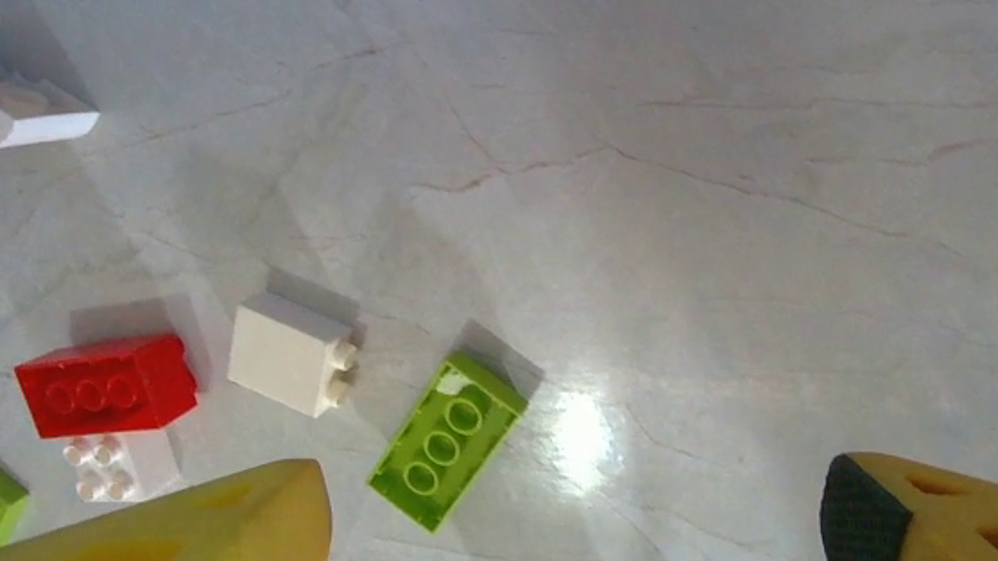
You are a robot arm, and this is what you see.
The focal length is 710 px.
**Would the gripper have to move left or right to meet the white block at [292, 353]?**
left

**In this picture, how far from the camera is the white block at [292, 353]?**
10 inches

